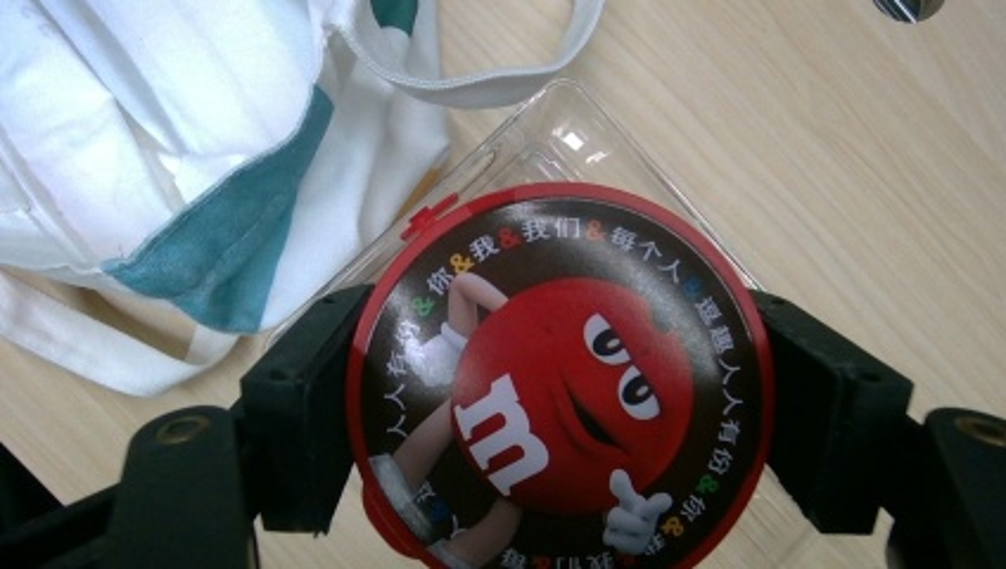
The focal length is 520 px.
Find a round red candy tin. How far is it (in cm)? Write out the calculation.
Position in the image: (561, 366)
Endpoints: (349, 375), (769, 375)
Apparent span = 769 − 349 = 420 px
Actual span ≈ 6.2 cm
Distance = focal length × actual span / apparent span = 520 × 6.2 / 420 = 7.7 cm
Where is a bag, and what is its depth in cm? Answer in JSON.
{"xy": [224, 141], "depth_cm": 25.6}
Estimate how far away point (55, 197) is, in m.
0.230
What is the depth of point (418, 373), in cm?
7.5
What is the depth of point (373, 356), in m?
0.076
